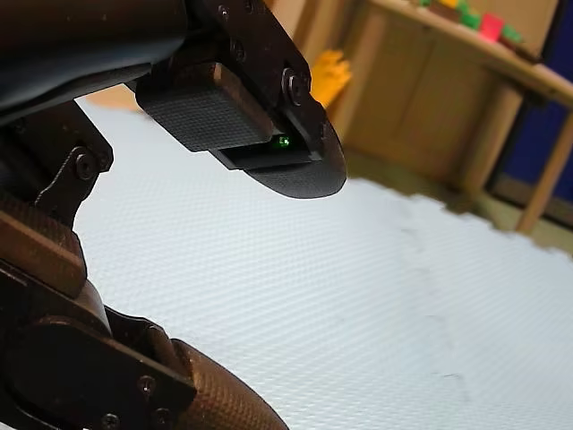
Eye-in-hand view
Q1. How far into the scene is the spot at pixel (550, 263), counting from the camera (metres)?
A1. 0.527 m

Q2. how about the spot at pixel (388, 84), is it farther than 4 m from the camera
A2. No

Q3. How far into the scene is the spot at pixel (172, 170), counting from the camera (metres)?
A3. 0.443 m

